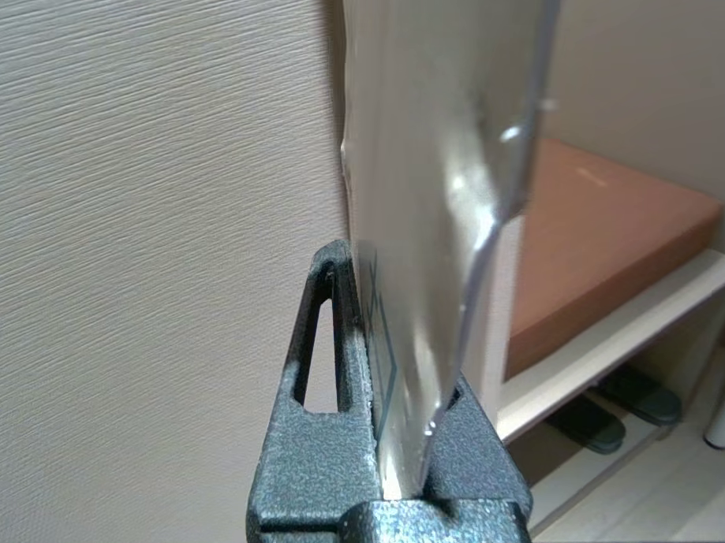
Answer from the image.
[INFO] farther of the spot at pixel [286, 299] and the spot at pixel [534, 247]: the spot at pixel [534, 247]
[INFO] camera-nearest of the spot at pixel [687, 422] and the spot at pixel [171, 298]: the spot at pixel [171, 298]
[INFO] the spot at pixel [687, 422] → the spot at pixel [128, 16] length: 119.2 cm
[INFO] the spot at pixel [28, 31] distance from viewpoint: 10.1 cm
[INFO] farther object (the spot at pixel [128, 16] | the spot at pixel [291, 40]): the spot at pixel [291, 40]
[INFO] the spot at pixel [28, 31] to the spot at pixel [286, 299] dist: 11.0 cm
